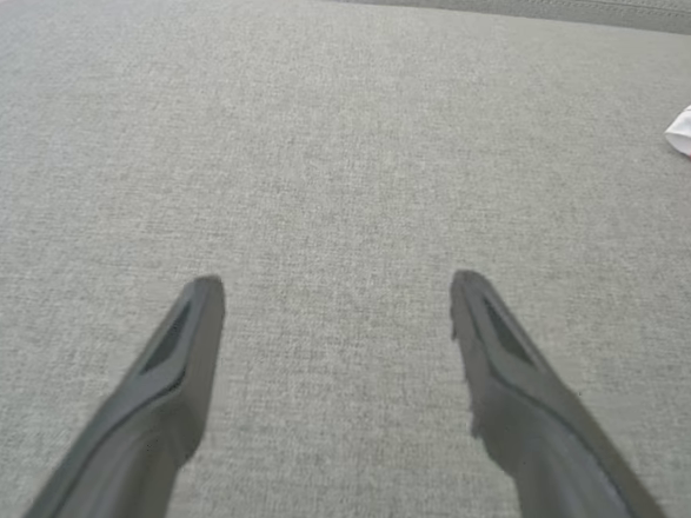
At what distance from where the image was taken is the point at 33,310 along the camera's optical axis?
0.580 ft

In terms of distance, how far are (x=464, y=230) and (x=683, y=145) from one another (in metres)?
0.121

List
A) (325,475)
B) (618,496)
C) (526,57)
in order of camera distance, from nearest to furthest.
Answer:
(618,496), (325,475), (526,57)

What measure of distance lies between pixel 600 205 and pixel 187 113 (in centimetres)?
17.9

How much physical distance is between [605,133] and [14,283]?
24.9cm

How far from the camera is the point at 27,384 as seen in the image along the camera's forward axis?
160mm

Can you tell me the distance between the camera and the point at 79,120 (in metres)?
0.249

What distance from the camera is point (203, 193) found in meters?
0.217

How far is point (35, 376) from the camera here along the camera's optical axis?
0.532 feet

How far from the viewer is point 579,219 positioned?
0.717ft

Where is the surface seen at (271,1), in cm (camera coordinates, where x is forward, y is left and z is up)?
(38.1, 5.0, 17.4)

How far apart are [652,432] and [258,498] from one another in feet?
0.363

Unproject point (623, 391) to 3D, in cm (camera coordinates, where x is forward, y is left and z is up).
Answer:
(17.1, -8.2, -3.9)

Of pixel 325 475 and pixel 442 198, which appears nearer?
pixel 325 475

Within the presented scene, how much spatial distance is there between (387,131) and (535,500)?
0.198m

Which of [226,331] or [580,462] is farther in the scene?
[226,331]

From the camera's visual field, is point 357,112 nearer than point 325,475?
No

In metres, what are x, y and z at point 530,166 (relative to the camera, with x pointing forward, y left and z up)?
(0.240, -0.077, 0.039)

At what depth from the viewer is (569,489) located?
0.220 ft

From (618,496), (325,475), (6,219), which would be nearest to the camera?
(618,496)

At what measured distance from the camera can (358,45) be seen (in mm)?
321

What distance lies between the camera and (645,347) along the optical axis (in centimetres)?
18.1

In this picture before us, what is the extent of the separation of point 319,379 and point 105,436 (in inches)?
3.92
